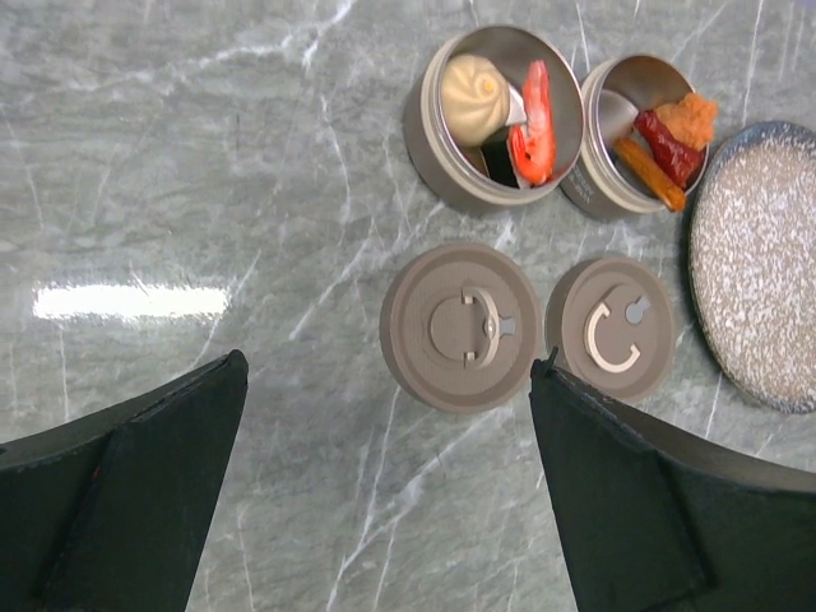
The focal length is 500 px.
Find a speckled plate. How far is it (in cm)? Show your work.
Pixel: (752, 245)
Edge pixels: (752, 126), (752, 395)
Size in the image = 395 - 126 = 269 px
Physical size ≈ 24.2 cm
Depth = focal length · physical size / size in the image = 500 · 24.2 / 269 = 45.0 cm
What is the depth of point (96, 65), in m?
0.278
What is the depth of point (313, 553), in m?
0.310
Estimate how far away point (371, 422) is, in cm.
32.7
